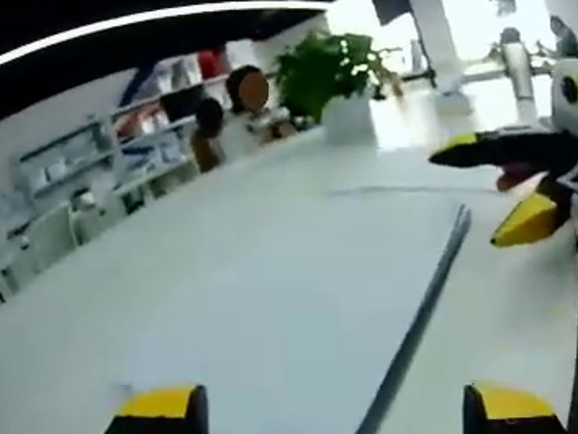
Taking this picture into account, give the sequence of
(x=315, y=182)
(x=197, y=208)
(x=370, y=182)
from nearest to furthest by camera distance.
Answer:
(x=370, y=182) < (x=315, y=182) < (x=197, y=208)

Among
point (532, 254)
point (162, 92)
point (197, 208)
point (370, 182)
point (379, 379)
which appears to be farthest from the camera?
point (162, 92)

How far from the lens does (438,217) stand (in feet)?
0.971

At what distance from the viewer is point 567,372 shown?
4.71 inches

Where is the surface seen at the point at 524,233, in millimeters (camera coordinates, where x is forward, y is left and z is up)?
(179, -145, -8)

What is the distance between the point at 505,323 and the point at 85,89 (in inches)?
228.76

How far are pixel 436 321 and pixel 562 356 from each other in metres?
0.087

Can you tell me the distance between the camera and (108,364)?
0.286m

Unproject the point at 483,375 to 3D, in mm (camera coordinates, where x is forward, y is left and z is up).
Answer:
(147, -101, -83)

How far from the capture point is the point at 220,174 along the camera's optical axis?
117.7 centimetres

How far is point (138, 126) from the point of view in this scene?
5010mm

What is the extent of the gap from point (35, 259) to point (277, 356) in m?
2.051

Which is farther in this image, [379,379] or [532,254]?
[532,254]

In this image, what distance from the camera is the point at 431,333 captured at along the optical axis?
193 millimetres

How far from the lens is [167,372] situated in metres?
0.223

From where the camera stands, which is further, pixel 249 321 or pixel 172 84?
pixel 172 84

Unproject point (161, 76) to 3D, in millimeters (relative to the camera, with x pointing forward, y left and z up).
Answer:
(5151, 2156, 2335)

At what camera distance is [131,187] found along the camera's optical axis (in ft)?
10.318

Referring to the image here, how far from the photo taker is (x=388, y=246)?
0.283m

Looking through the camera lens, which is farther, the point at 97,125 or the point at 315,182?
the point at 97,125

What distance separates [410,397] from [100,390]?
0.259m

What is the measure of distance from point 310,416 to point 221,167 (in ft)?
3.996

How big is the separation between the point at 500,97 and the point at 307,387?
1.160 metres
